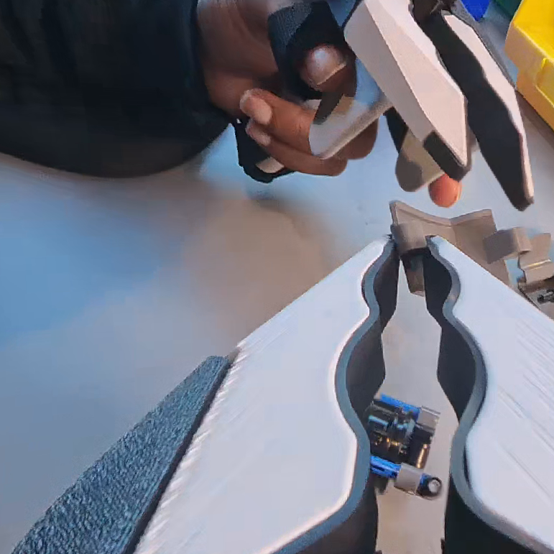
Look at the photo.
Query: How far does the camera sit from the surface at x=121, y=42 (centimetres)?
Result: 31.9 centimetres.
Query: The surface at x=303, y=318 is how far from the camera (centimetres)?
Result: 10.6 centimetres.
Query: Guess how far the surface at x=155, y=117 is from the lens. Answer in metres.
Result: 0.344 metres.
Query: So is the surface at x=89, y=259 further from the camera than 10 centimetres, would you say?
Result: Yep.
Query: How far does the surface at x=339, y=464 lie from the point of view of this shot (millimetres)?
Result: 76 millimetres.
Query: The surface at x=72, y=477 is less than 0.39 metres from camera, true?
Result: Yep.
